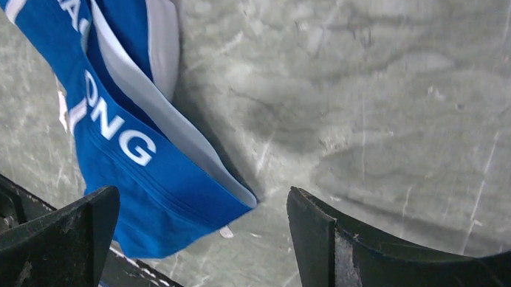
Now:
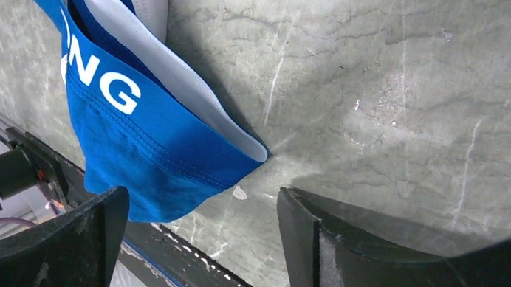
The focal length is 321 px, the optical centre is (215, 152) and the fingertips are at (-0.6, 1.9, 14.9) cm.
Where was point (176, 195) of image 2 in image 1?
[177, 234]
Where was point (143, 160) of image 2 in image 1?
[152, 204]
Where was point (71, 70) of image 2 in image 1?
[93, 125]
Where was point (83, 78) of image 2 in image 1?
[104, 133]
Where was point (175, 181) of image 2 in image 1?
[177, 223]
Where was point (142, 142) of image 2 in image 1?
[153, 189]
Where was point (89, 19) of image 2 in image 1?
[111, 84]
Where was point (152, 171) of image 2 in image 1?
[159, 214]
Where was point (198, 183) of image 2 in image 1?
[196, 224]
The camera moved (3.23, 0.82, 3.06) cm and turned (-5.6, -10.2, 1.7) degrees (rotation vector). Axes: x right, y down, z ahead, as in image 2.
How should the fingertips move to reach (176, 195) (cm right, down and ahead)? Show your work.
Same point in image 1: (177, 234)
Lens distortion: small
Without the rotation = (177, 234) rotated by (5.6, 10.2, -1.7) degrees = (236, 201)
Shift in x = 236 - 176 = 60 px
Pixels from centre = 236 - 215 = 21 px
Depth = (focal length * move right - pixels from centre * move ahead) / shift = (321 * 3.23 - 21 * 3.06) / 60 = (1036.83 - 64.26) / 60 = 972.57 / 60 = 16.2 cm
Right of the camera = (x - centre x) * depth / focal length = (176 - 215) * 16.2 / 321 = -2.0 cm
Down from the camera = (y - centre y) * depth / focal length = (195 - 152) * 16.2 / 321 = 2.2 cm
From the fingertips = (right, down, depth) - fingertips = (-2.0, 2.2, 16.2) - (-0.6, 1.9, 14.9) = (-1.4, 0.3, 1.3) cm
Between the fingers? maybe
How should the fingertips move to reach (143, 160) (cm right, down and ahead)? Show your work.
Same point in image 1: (152, 204)
Lens distortion: small
Without the rotation = (152, 204) rotated by (5.6, 10.2, -1.7) degrees = (211, 172)
Shift in x = 211 - 143 = 68 px
Pixels from centre = 211 - 215 = -4 px
Depth = (focal length * move right - pixels from centre * move ahead) / shift = (321 * 3.23 - (-4) * 3.06) / 68 = (1036.83 - (-12.24)) / 68 = 1049.07 / 68 = 15.4 cm
Right of the camera = (x - centre x) * depth / focal length = (143 - 215) * 15.4 / 321 = -3.5 cm
Down from the camera = (y - centre y) * depth / focal length = (160 - 152) * 15.4 / 321 = 0.4 cm
From the fingertips = (right, down, depth) - fingertips = (-3.5, 0.4, 15.4) - (-0.6, 1.9, 14.9) = (-2.9, -1.5, 0.5) cm
Between the fingers? maybe
